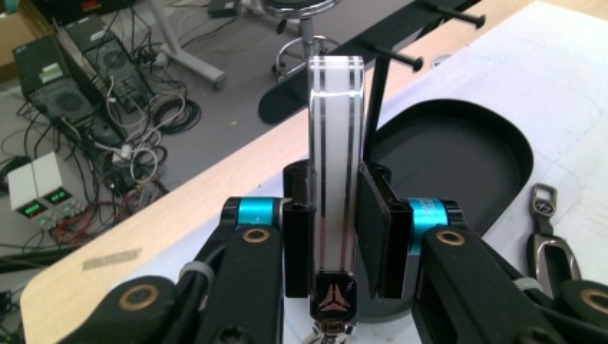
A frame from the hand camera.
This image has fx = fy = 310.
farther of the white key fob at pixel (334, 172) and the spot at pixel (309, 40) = spot at pixel (309, 40)
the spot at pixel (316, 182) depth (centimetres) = 9
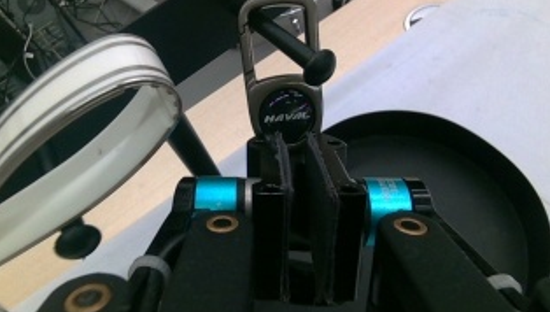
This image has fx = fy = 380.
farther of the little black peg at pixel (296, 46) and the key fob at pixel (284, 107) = key fob
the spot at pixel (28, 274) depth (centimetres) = 30
